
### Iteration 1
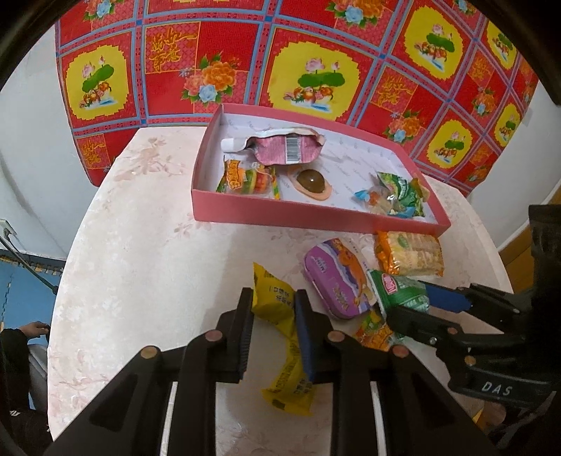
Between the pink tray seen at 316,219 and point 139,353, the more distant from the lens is the pink tray seen at 316,219.

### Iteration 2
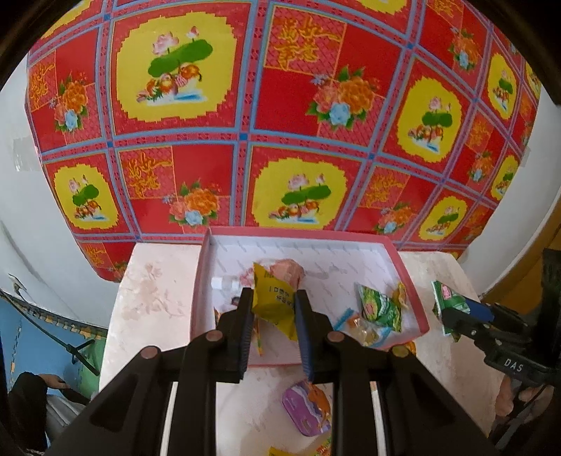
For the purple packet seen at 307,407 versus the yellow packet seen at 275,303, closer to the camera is the yellow packet.
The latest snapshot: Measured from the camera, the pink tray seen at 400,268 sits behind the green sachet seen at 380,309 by 5.3 centimetres.

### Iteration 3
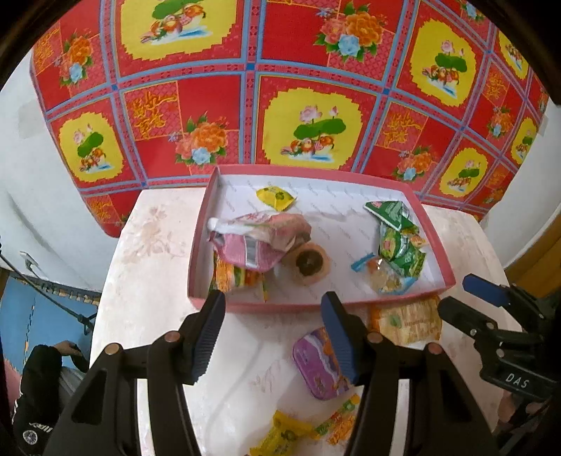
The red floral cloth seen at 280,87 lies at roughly 17.6 centimetres from the camera.
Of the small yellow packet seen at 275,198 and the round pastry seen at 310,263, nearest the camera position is the round pastry.

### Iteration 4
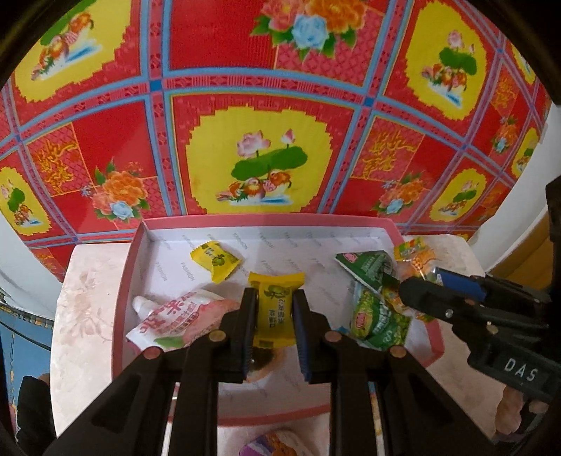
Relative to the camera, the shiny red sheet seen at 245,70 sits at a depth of 10.0 centimetres.
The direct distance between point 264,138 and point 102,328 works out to 21.4 centimetres.
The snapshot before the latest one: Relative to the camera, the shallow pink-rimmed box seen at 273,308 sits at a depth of 16.4 centimetres.
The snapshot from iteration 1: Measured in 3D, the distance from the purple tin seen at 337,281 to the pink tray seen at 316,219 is 5.3 centimetres.
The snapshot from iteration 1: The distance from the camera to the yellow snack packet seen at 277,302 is 11.0 centimetres.
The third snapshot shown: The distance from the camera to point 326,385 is 13.2 centimetres.
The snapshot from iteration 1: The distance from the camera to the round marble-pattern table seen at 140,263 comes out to 13.0 centimetres.
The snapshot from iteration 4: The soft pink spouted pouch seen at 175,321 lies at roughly 11.8 centimetres from the camera.
